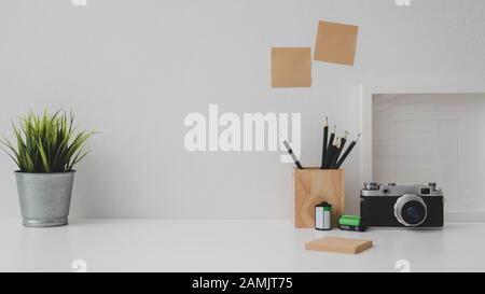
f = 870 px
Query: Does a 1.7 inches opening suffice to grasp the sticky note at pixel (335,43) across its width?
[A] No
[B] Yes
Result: A
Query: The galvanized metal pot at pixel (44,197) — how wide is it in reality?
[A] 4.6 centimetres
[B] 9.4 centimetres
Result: B
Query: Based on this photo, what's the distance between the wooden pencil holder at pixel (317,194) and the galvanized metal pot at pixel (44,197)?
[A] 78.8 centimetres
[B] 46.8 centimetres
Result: B
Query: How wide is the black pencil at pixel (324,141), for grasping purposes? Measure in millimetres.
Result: 6 millimetres
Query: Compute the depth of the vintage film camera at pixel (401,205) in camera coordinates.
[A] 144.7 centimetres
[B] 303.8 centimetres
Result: A
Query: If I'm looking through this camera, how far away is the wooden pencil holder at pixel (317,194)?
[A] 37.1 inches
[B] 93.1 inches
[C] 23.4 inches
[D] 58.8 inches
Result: D
